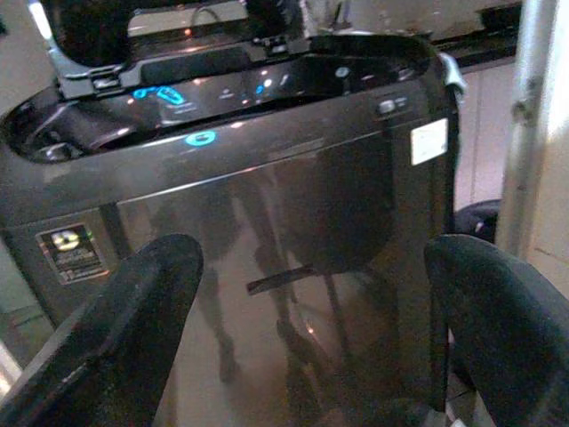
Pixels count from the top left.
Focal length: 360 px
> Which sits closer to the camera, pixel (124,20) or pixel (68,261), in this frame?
pixel (68,261)
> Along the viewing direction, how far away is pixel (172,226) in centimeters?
35.1 cm
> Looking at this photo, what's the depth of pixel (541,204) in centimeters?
49.5 cm
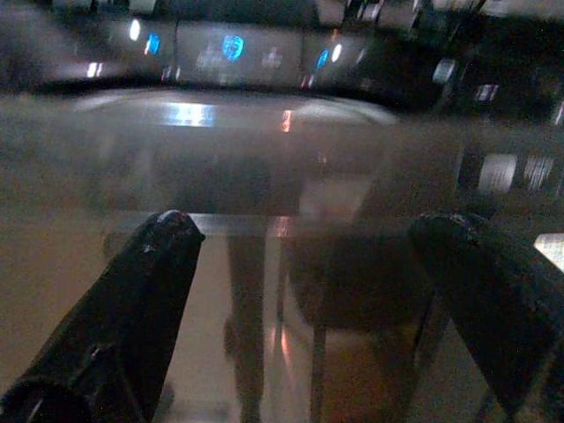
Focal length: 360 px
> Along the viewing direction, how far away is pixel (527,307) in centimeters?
6.4 cm
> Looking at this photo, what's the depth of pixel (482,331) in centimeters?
7.9 cm
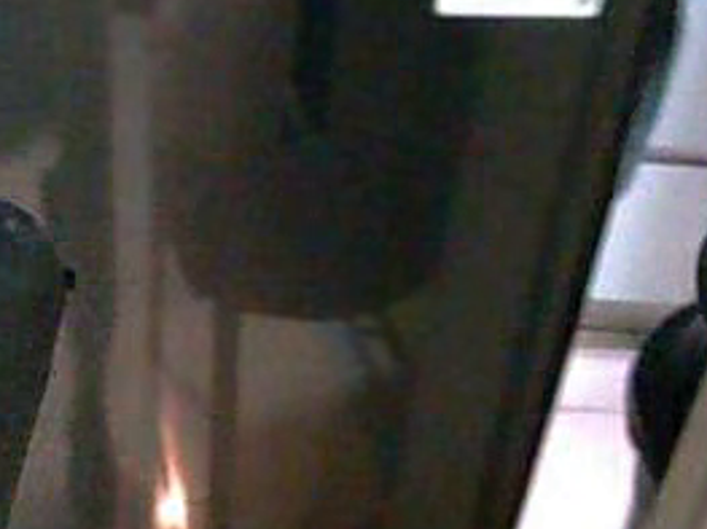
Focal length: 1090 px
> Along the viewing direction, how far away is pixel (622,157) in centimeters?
37.9 cm
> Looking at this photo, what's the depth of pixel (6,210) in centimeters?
9.6 cm
